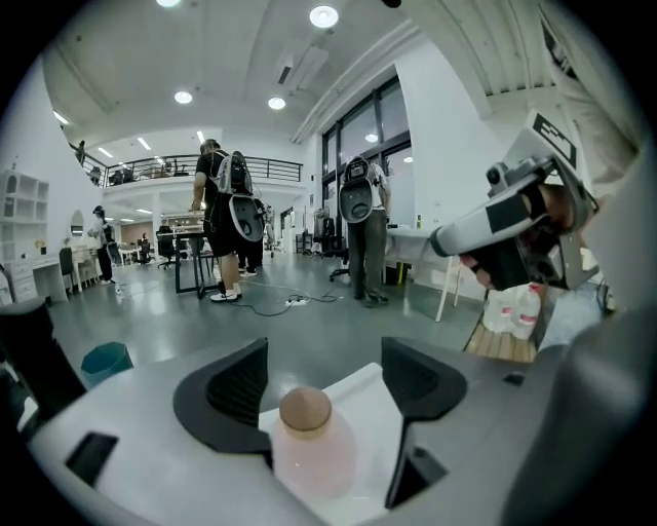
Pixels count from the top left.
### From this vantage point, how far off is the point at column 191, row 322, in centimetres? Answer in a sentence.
From where the picture was taken, the point at column 191, row 322 is about 104.4 cm away.

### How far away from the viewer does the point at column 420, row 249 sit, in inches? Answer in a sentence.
From where the picture was taken, the point at column 420, row 249 is about 62.0 in away.

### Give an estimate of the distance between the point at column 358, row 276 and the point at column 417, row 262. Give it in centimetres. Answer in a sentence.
The direct distance between the point at column 358, row 276 and the point at column 417, row 262 works out to 69.1 cm.

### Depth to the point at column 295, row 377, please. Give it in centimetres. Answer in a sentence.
The point at column 295, row 377 lies at roughly 67.7 cm from the camera.

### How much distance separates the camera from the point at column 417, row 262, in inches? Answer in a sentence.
From where the picture was taken, the point at column 417, row 262 is about 63.6 in away.

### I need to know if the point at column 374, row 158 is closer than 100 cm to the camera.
no

